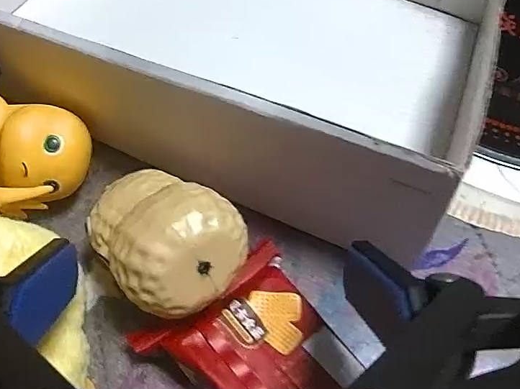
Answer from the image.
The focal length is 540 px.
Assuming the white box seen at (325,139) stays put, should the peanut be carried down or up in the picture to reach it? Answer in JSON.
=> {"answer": "up"}
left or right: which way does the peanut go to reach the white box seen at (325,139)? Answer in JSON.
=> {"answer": "right"}
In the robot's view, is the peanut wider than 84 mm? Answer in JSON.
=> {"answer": false}
